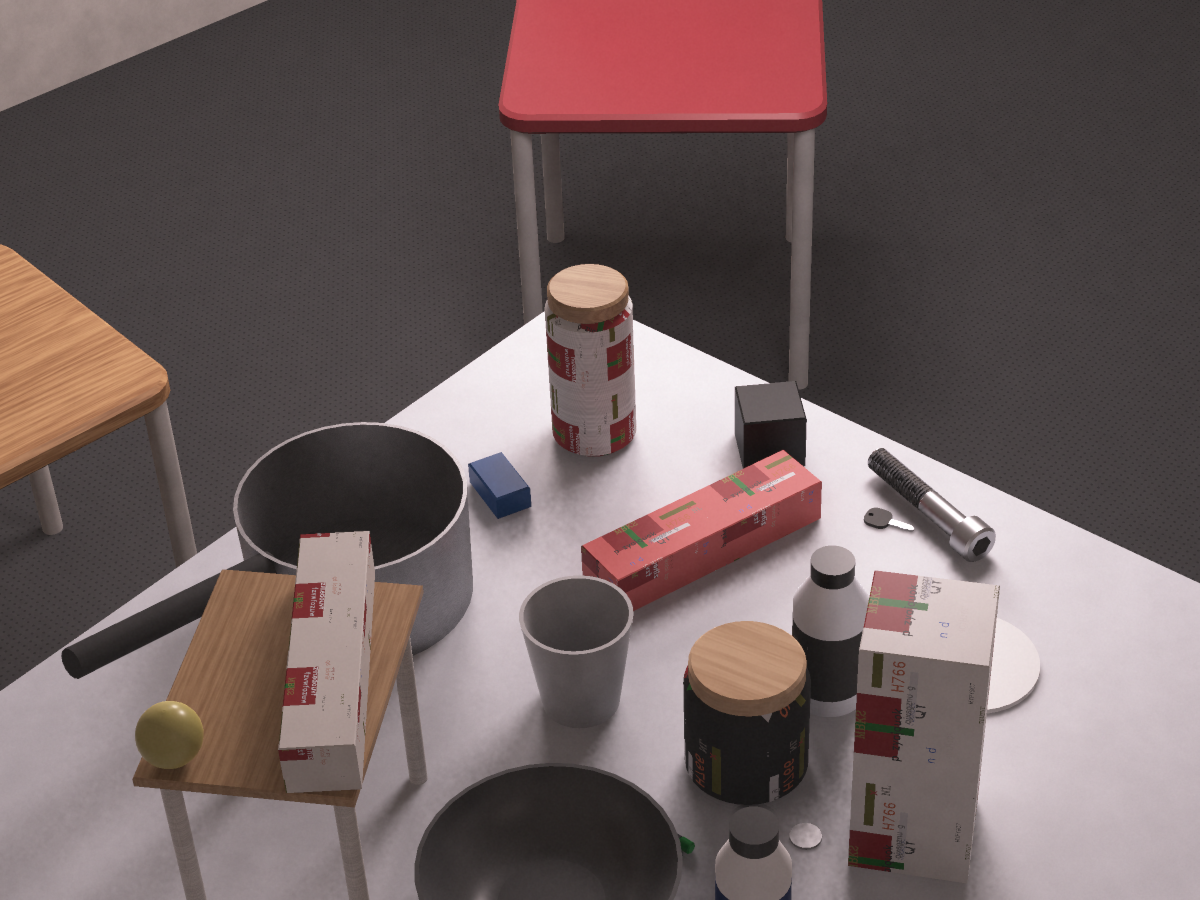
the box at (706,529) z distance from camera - 1.7 meters
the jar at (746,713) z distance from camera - 1.4 meters
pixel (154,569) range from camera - 3.0 meters
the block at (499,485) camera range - 1.7 meters
